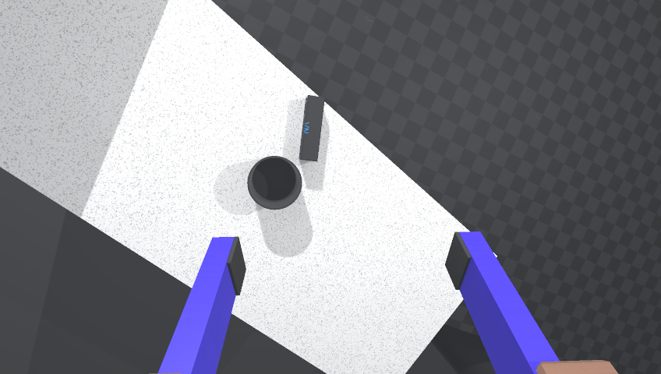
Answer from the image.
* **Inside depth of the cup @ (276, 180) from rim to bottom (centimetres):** 4
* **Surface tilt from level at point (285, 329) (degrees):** 0
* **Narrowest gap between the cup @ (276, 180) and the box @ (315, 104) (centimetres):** 1
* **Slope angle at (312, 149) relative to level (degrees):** 0
